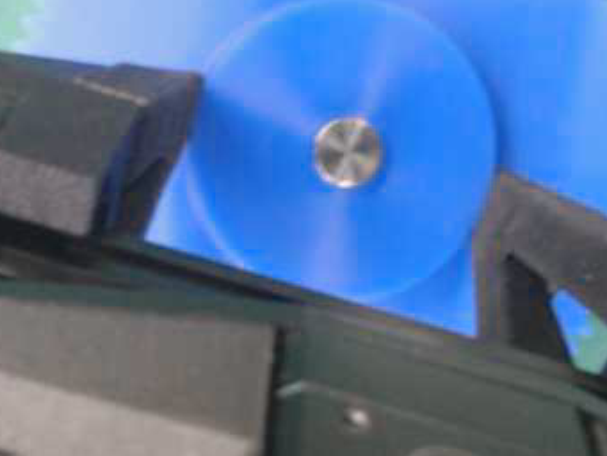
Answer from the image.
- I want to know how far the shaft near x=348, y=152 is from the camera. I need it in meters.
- about 0.183 m
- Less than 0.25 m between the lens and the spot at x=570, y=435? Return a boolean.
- true
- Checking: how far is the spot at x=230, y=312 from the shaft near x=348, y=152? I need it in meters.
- about 0.078 m
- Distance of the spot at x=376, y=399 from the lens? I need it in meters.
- about 0.098 m
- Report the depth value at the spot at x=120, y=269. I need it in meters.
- about 0.133 m
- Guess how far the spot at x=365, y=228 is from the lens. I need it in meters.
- about 0.186 m
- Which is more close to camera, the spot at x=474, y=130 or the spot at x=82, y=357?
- the spot at x=82, y=357
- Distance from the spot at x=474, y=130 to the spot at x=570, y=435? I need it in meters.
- about 0.089 m
